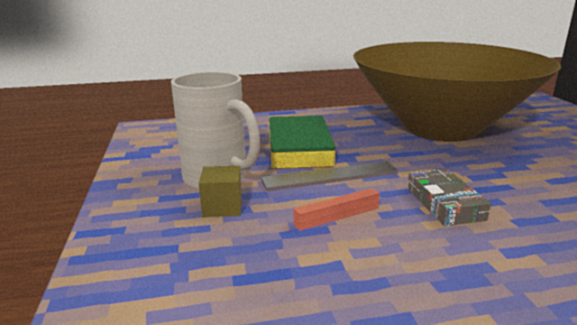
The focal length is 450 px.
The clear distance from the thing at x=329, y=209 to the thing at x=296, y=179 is 5.3cm.
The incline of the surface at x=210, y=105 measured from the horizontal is 90 degrees.
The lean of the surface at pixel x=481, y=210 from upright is 0 degrees.
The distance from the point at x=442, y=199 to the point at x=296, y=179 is 14.9cm.
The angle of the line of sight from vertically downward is 66 degrees.
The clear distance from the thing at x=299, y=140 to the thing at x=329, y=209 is 8.9cm.
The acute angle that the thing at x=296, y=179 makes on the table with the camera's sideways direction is 15 degrees.
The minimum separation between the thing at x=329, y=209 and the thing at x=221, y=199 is 5.2cm.
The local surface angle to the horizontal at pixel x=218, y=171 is 0 degrees.
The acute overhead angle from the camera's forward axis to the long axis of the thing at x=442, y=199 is 11 degrees.
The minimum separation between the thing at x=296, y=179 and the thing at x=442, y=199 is 3.6cm.
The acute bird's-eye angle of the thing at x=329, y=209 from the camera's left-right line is 26 degrees.
